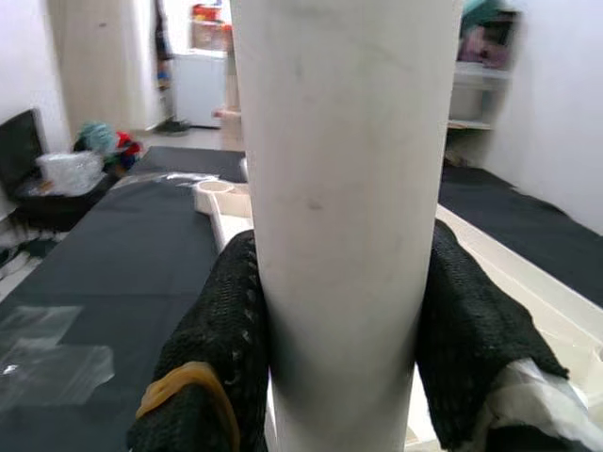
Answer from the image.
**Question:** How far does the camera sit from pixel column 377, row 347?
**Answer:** Around 0.066 meters.

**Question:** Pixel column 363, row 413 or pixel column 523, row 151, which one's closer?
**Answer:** Pixel column 363, row 413.

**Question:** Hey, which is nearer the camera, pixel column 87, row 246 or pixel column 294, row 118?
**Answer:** Pixel column 294, row 118.

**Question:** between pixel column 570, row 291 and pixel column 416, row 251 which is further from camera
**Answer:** Pixel column 570, row 291.

